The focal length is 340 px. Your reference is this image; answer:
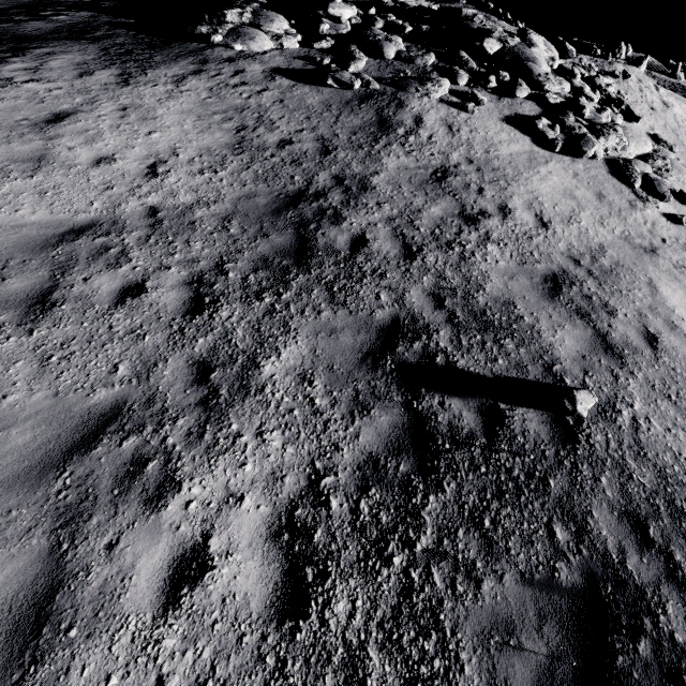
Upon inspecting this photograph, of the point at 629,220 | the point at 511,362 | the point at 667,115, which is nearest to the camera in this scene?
the point at 511,362

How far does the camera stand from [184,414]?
423 centimetres

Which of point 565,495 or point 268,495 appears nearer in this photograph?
point 268,495

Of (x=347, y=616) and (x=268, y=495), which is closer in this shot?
(x=347, y=616)

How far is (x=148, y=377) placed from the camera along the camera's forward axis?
14.8ft

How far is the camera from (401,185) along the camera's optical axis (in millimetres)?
8438

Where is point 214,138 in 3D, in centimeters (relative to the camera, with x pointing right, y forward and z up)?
(-322, 862, 513)

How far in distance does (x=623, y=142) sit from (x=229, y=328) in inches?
573

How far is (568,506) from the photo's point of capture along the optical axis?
4.27 m

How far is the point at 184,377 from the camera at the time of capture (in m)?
4.59

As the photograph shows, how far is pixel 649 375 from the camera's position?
582cm

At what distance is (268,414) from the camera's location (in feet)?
14.5

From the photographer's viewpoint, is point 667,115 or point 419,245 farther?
point 667,115

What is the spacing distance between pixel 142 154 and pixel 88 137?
125cm

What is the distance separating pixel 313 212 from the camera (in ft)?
24.3

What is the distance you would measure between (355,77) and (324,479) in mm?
12078

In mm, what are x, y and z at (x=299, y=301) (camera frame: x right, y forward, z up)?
(-737, 5820, 700)

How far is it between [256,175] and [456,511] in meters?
7.90

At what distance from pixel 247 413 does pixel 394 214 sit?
18.2 feet

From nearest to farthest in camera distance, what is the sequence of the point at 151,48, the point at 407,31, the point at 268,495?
the point at 268,495 < the point at 151,48 < the point at 407,31

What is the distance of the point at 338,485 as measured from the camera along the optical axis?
4.05 metres

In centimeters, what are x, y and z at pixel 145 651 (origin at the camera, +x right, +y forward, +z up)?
(-162, 282, -253)

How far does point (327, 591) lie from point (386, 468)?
144cm
